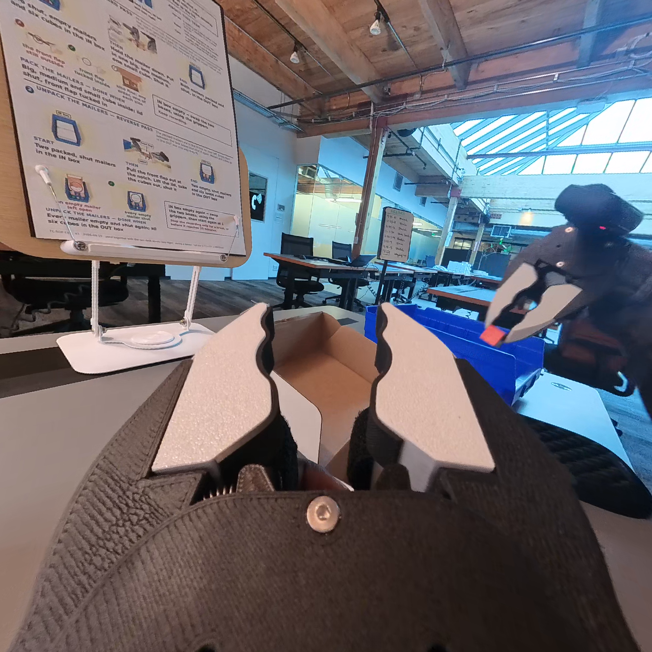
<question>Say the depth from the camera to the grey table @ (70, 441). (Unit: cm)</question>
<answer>approximately 25.2cm</answer>
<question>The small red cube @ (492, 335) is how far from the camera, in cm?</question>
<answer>approximately 34.7cm</answer>
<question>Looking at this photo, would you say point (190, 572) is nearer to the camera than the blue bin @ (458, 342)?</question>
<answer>yes</answer>
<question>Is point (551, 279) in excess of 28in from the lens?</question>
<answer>no</answer>
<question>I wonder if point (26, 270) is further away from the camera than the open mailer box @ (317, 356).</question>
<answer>yes</answer>
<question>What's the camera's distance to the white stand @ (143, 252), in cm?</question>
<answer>approximately 39.1cm</answer>
